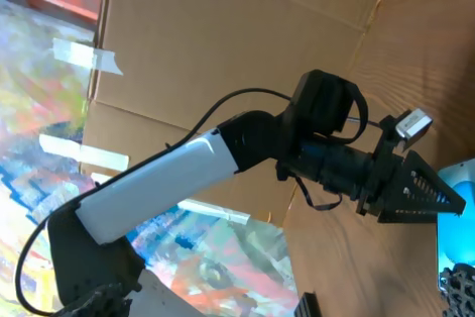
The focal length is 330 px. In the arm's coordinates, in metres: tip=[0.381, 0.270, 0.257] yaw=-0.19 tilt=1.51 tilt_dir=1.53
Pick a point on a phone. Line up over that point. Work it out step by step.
Phone: at (470, 231)
Where the gripper would land: right of the picture
Error right in the picture ≈ -0.056 m
Error up in the picture ≈ 0.194 m
Picture right, in the arm's axes = (cos(yaw), sin(yaw)) = (cos(-0.19), sin(-0.19)) = (0.982, -0.189)
Picture up, in the arm's axes = (-sin(yaw), cos(yaw)) = (0.189, 0.982)
Move = error right × picture right + error up × picture up = -0.056 × (0.982, -0.189) + 0.194 × (0.189, 0.982) = (-0.018, 0.201) m
New position = tip + move = (0.381, 0.270) + (-0.018, 0.201) = (0.363, 0.471) m
Length of the move = √((-0.018)² + 0.201²) = 0.202 m
Already lined up (within 0.02 m)? 0.202 ≥ 0.02, so no
